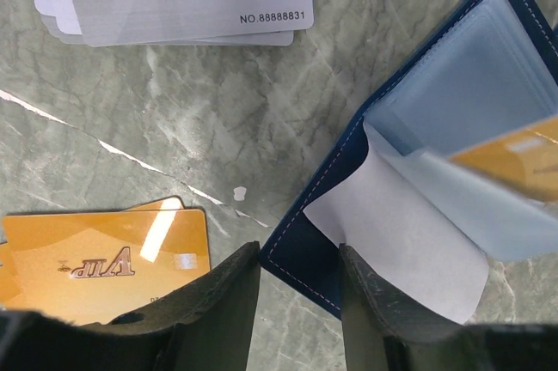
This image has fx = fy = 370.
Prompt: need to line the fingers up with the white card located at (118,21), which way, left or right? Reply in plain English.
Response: In this image, the white card located at (118,21) sits on the gripper's left.

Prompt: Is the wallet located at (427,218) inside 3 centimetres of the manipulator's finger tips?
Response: No

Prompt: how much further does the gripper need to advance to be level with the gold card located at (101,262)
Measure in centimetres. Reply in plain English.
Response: The forward offset of the gold card located at (101,262) from the gripper's fingertips along the approach axis is 0.8 centimetres.

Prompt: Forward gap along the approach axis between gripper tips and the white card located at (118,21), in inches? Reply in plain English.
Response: Ignoring sideways offset, the white card located at (118,21) is ahead of the fingertips along the tool axis by 2.3 inches.

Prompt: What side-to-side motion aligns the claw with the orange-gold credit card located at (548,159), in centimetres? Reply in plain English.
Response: Measured sideways from the fingers, the position of the orange-gold credit card located at (548,159) is 7.8 centimetres to the right.

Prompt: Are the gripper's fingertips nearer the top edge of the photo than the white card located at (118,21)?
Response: No.

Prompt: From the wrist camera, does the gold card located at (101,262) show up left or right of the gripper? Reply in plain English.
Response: In the photo, the gold card located at (101,262) is found to the left of the gripper.

